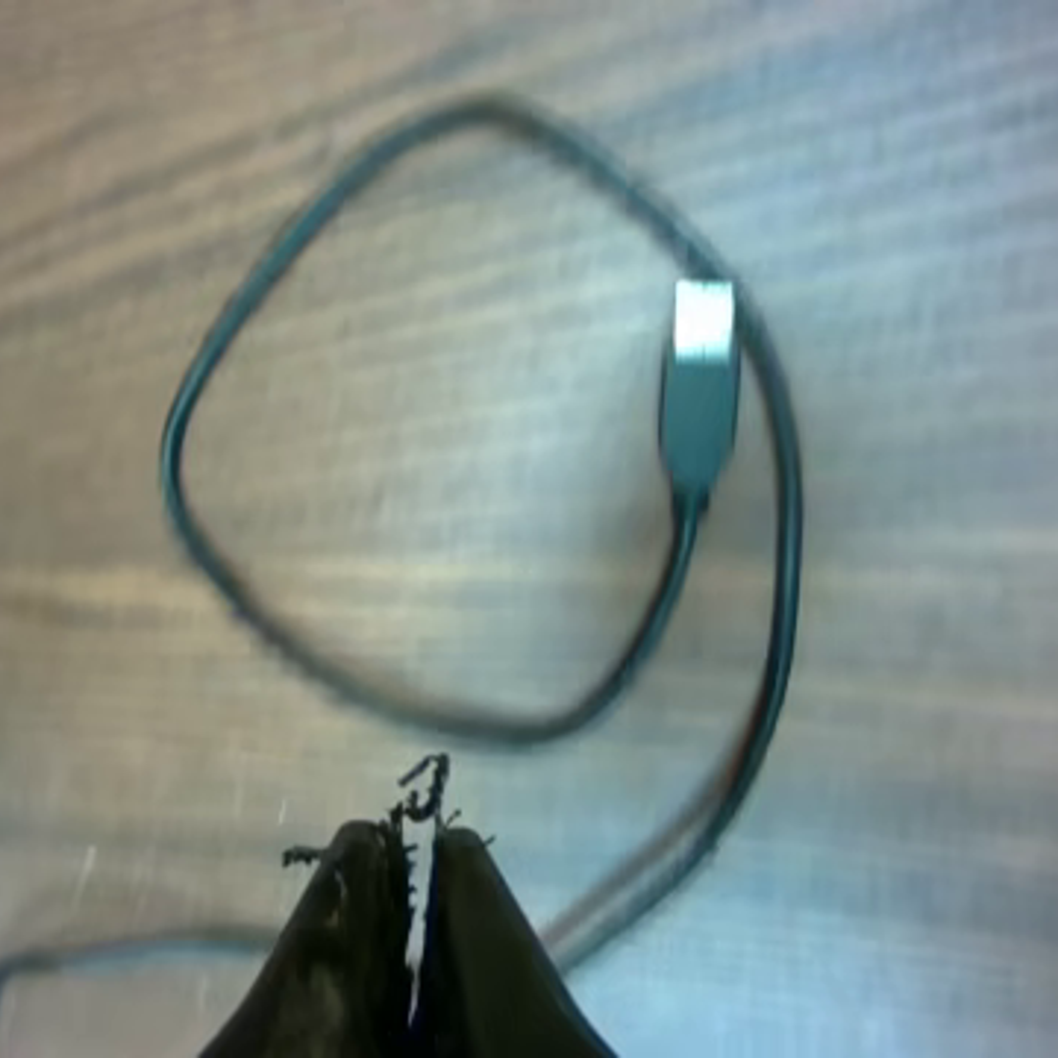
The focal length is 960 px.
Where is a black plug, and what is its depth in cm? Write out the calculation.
Pixel: (703, 357)
Edges: (691, 506), (709, 283)
Size in the image = sqrt((709 - 691)^2 + (506 - 283)^2) = 224 px
True size: about 4.9 cm
Depth = focal length * true size / size in the image = 960 * 4.9 / 224 = 21.0 cm
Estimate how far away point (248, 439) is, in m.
0.245
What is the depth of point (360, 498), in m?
0.238
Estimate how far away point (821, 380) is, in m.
0.204
